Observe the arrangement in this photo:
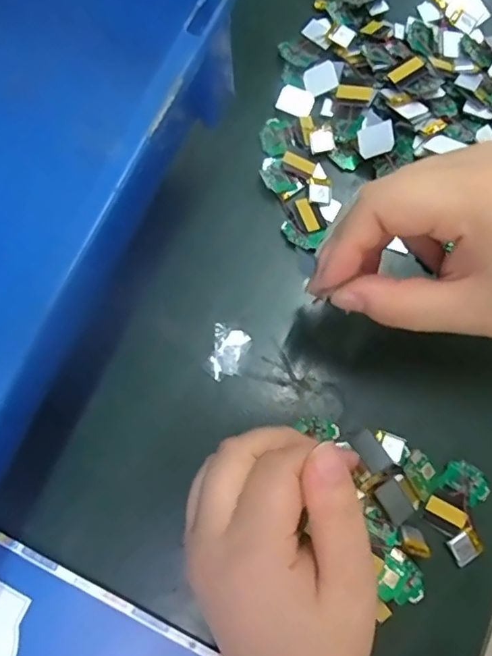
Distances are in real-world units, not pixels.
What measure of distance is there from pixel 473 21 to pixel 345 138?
0.402 feet

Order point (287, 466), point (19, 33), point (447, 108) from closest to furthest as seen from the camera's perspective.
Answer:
point (287, 466) < point (19, 33) < point (447, 108)

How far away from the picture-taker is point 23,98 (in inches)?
10.90

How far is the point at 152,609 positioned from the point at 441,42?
0.382 meters

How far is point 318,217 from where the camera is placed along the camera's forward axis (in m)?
0.334

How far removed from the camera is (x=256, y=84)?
0.351 m

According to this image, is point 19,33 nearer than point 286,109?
Yes

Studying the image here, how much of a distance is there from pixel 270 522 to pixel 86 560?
0.137 m

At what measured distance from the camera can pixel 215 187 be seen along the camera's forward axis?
34.6 cm

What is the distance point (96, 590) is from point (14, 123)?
248 millimetres

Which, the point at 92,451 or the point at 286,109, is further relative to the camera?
the point at 286,109

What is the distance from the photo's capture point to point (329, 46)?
35.6 cm

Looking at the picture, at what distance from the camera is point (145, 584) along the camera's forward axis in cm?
28.9

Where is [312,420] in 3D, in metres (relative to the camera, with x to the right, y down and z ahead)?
(0.037, 0.052, 0.305)

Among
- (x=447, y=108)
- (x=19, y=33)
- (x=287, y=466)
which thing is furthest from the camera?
(x=447, y=108)

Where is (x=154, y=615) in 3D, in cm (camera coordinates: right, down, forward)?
(-4.8, 15.2, 28.4)

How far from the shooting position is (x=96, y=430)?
30.3cm

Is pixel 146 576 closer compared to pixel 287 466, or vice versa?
pixel 287 466

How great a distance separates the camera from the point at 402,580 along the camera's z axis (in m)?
0.282

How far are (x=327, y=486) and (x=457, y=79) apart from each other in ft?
0.889

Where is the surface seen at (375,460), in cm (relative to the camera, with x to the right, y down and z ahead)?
(6.7, 6.9, 28.2)

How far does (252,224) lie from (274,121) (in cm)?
6.9

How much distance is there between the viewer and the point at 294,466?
0.215 meters
